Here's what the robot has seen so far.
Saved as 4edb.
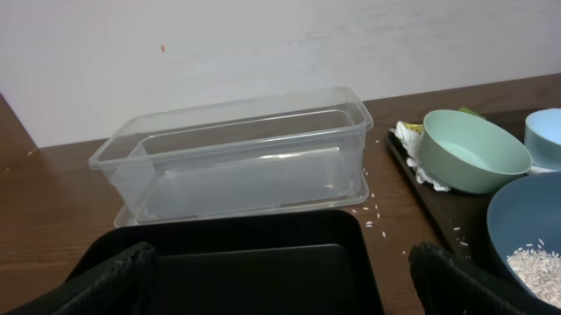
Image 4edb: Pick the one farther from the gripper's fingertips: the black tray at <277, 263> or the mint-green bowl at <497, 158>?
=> the mint-green bowl
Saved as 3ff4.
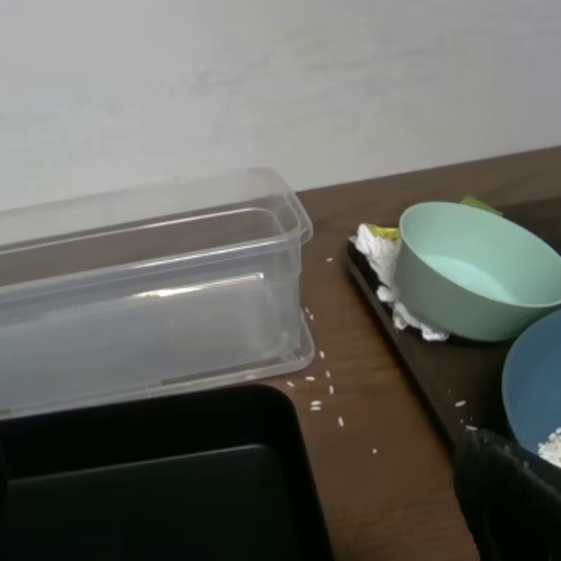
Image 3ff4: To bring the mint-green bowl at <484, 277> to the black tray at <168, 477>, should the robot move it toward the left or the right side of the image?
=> left
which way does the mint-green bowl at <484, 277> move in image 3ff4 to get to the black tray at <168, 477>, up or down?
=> down
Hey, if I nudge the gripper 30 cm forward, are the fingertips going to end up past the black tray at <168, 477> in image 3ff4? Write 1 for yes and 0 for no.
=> 1
